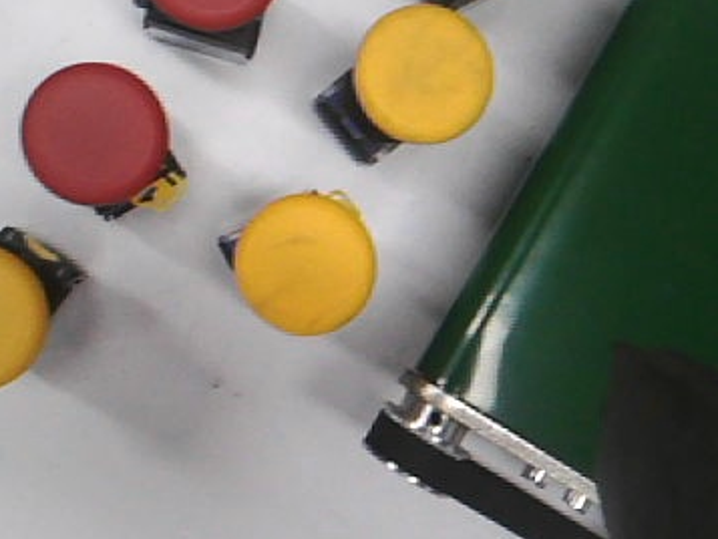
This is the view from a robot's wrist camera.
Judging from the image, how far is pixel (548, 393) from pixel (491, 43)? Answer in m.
0.127 m.

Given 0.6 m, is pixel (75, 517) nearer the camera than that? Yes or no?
Yes.

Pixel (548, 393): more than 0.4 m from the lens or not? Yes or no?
No.

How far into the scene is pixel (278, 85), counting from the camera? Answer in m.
0.329 m.

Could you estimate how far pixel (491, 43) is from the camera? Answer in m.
0.338 m.

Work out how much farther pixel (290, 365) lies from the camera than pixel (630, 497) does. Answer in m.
0.225 m.

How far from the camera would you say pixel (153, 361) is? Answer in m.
0.329 m.

